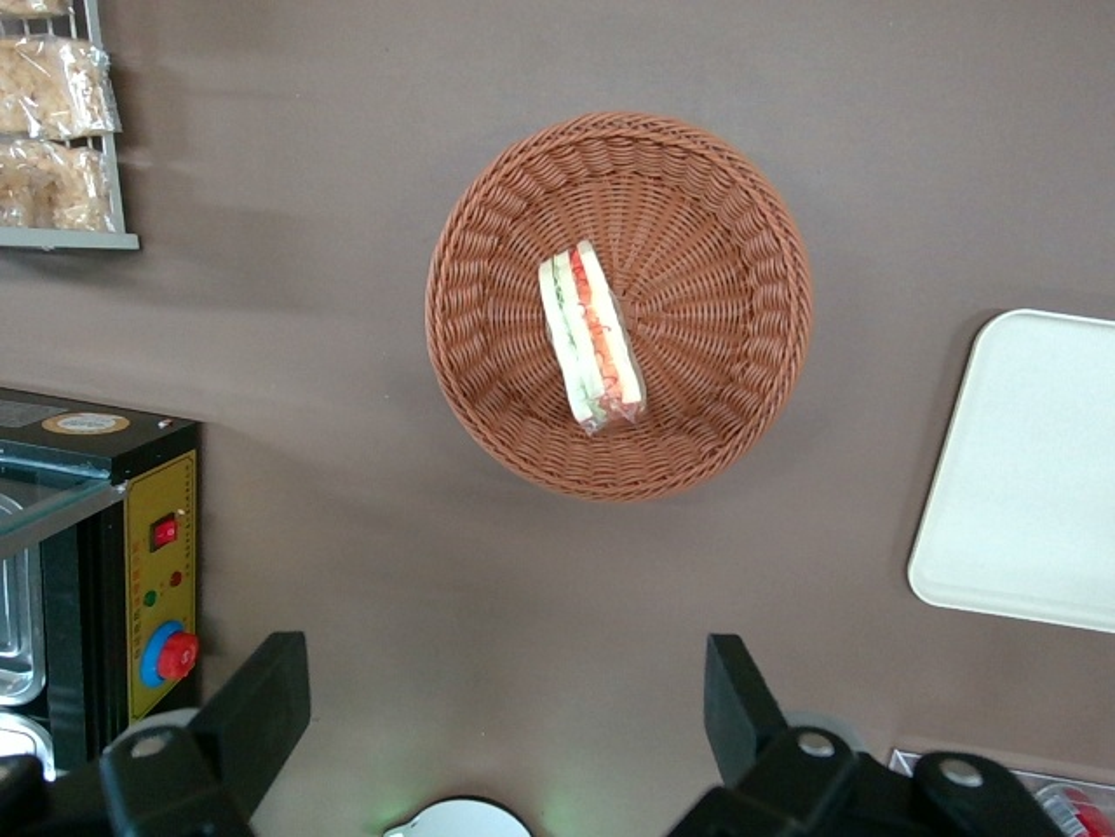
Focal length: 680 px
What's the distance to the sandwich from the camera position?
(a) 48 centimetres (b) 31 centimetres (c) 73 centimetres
(a) 48 centimetres
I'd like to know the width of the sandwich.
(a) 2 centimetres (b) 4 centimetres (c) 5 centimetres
(c) 5 centimetres
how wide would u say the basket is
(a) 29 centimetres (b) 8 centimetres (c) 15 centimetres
(a) 29 centimetres
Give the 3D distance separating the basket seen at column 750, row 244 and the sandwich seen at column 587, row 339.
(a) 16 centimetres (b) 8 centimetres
(a) 16 centimetres
